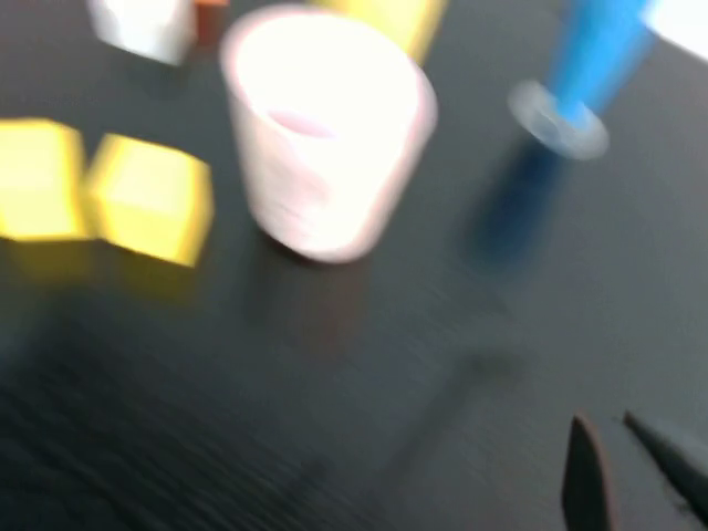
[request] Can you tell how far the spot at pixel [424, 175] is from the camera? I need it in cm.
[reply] 39.8cm
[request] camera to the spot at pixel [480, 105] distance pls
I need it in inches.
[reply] 17.6in
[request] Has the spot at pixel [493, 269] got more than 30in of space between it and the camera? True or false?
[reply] False
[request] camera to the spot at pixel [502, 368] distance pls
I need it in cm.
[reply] 33.0cm
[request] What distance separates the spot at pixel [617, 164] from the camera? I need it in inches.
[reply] 17.3in
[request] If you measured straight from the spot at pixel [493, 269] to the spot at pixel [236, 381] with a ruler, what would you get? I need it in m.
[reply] 0.156m
